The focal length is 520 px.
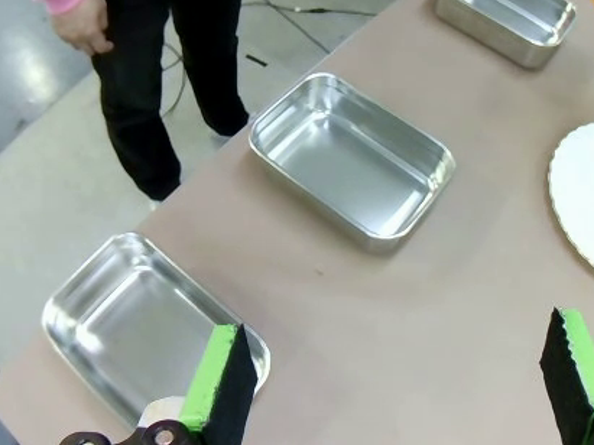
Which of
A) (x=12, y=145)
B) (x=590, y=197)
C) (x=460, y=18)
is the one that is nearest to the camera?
(x=590, y=197)

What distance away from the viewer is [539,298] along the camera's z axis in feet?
1.58

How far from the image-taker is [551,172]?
1.738 feet

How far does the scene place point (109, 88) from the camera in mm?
1087

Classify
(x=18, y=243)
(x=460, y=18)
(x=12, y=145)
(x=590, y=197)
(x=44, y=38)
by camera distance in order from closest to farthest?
(x=590, y=197) → (x=460, y=18) → (x=18, y=243) → (x=12, y=145) → (x=44, y=38)

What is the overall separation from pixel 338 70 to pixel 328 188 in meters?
0.17

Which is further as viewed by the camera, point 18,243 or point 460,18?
point 18,243

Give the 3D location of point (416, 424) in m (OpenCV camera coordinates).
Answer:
(0.102, 0.179, 0.432)

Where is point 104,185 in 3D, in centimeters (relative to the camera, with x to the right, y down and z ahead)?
(-61.9, -11.1, 160.9)

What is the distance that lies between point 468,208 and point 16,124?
68.07 inches

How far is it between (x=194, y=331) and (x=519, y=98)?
1.523 ft

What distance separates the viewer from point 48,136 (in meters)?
1.69

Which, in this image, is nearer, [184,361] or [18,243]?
[184,361]

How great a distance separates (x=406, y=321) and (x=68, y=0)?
60.8 cm

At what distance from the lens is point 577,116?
585 millimetres

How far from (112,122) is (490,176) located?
0.95 m

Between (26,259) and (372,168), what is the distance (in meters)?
1.34

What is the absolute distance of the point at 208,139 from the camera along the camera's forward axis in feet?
5.50

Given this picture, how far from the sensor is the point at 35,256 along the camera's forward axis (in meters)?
1.50

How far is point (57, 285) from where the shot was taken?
1468 millimetres

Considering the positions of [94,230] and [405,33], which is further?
[94,230]

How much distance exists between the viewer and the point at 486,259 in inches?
19.76

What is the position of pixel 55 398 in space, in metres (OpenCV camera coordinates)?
(-0.227, 0.163, 0.436)
